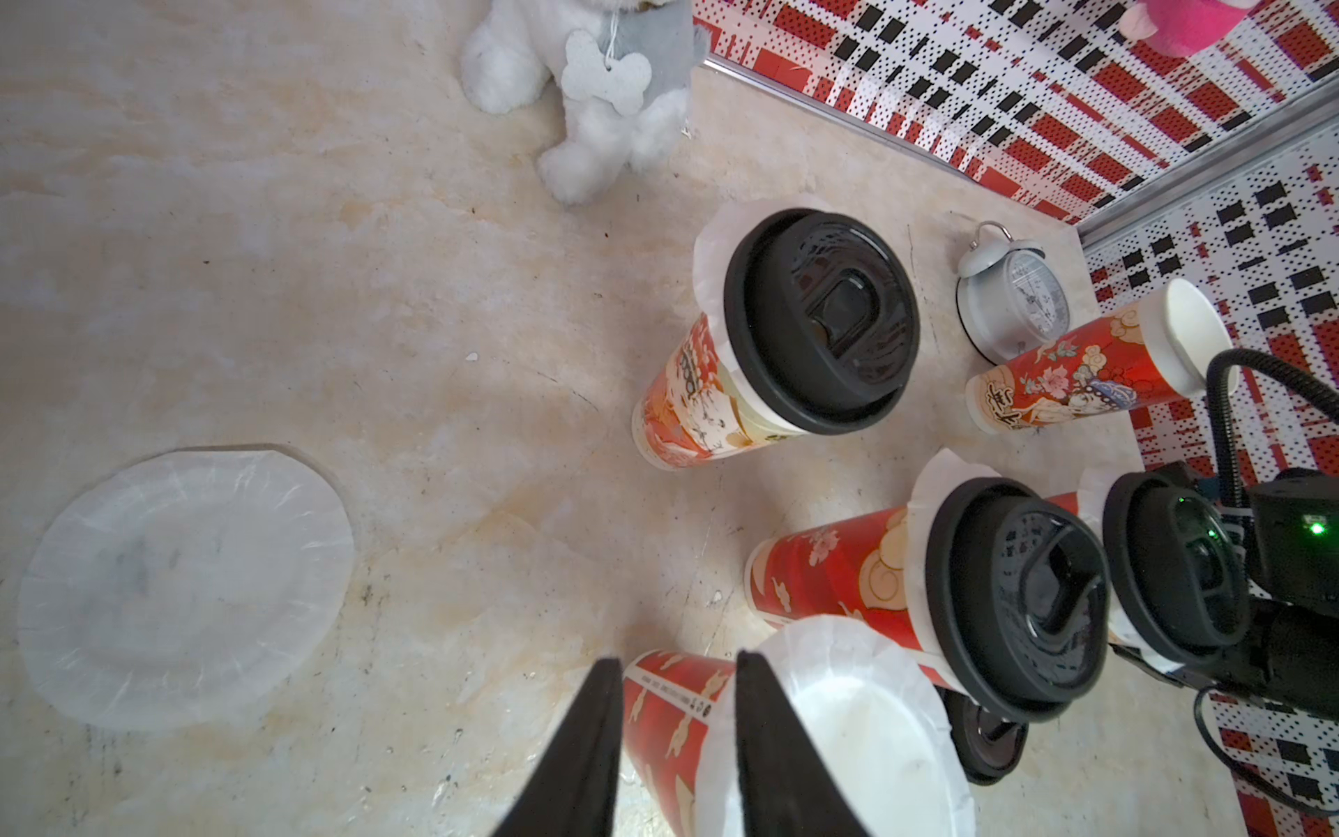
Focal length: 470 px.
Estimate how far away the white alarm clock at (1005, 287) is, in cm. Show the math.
Actual size ≈ 11.4 cm
Edge pixels: (957, 307), (1051, 269)
Apparent size = √((1051 - 957)² + (307 - 269)²) = 101 px
Distance from the camera = focal length · actual size / apparent size = 470 · 11.4 / 101 = 53.0 cm
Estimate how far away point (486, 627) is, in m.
0.27
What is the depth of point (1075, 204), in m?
0.70
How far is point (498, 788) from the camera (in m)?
0.25
